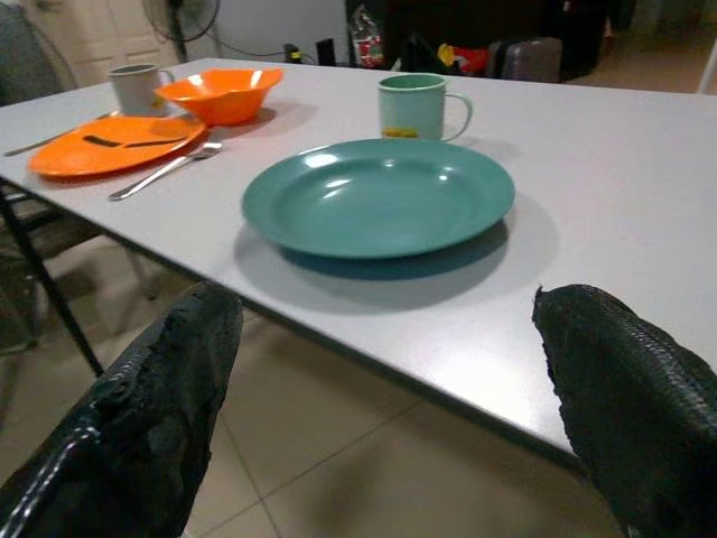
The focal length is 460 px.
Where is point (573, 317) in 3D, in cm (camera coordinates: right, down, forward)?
(4.0, 1.0, 8.4)

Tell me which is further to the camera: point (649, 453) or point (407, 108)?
point (407, 108)

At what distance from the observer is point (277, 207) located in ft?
1.263

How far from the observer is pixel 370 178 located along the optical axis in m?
0.433

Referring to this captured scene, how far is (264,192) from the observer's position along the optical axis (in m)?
0.393

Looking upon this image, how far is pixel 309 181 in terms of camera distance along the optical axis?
42.3 centimetres

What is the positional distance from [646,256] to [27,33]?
1.326m

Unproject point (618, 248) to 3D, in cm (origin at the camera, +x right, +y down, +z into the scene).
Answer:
(18.5, -1.1, 32.3)

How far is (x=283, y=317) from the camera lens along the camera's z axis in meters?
0.299

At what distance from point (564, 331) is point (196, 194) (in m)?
0.434

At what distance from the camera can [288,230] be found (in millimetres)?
365

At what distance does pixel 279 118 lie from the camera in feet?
2.149

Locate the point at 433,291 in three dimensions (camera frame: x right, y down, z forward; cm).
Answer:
(5.0, 1.8, 30.0)

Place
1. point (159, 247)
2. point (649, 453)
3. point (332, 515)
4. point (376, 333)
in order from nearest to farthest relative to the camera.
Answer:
point (649, 453) → point (376, 333) → point (159, 247) → point (332, 515)

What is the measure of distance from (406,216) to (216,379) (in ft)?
0.981

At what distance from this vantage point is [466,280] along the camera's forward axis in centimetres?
30.7

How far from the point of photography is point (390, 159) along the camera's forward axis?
0.439 meters

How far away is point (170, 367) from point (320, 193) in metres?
0.359

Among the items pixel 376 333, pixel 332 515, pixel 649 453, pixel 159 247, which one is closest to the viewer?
pixel 649 453

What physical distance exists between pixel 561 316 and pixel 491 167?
316 millimetres

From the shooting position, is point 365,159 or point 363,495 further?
point 363,495

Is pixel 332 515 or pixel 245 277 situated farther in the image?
pixel 332 515

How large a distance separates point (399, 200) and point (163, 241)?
0.205m
